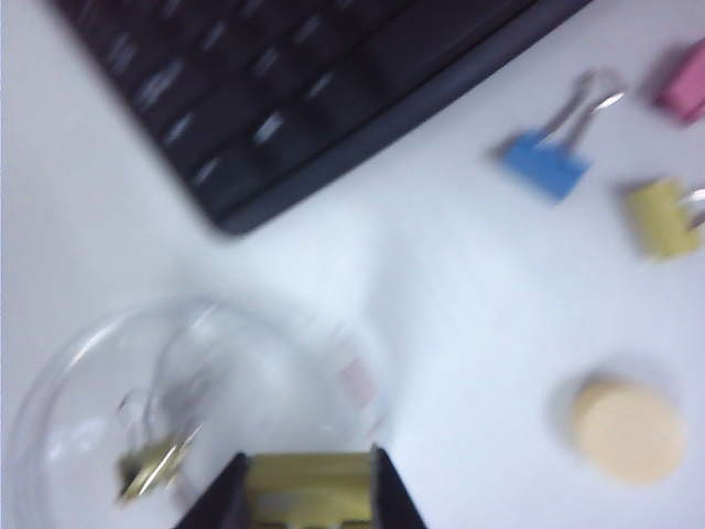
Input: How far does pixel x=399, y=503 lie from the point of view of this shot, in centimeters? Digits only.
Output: 8.0
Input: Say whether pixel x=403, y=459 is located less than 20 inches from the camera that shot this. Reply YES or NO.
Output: YES
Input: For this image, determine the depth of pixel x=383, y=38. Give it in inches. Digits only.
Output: 6.8
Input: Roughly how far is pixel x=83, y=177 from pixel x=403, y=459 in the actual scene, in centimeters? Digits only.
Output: 17.8
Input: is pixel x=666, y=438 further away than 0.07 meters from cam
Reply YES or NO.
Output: YES
